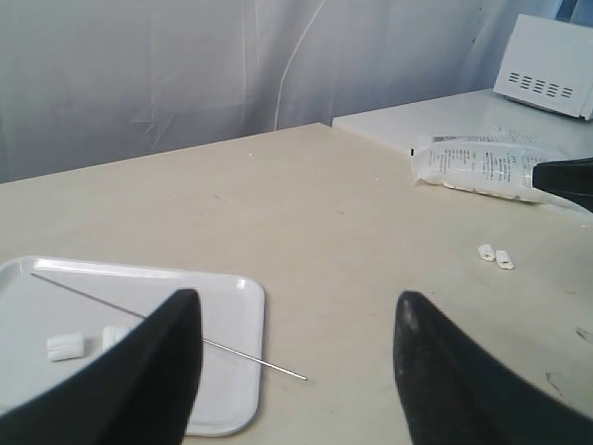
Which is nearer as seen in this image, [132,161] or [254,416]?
[254,416]

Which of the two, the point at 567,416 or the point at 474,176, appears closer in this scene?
the point at 567,416

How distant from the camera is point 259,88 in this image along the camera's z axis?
3.542 ft

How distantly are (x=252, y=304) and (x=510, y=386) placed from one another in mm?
434

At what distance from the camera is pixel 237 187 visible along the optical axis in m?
0.755

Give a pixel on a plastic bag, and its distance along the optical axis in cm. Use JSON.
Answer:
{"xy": [479, 165], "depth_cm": 84.6}

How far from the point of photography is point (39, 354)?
0.415 meters

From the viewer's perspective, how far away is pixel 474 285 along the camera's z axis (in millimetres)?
604

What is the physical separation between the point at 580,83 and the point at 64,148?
1.345 m

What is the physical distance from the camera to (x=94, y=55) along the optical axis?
782mm

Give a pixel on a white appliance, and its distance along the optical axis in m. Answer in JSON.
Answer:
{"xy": [565, 63], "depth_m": 1.406}

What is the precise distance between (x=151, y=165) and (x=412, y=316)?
2.394 ft

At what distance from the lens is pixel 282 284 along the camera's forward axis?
1.804 ft

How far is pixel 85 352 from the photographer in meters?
0.420

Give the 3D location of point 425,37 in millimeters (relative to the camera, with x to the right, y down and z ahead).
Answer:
(390, -556, 1477)

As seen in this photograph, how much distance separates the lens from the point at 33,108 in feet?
2.466

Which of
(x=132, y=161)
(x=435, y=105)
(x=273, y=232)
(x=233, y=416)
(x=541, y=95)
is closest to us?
(x=233, y=416)

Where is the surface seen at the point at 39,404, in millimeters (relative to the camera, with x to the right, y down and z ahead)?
(-36, 25, 72)

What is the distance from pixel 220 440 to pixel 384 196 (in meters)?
0.508
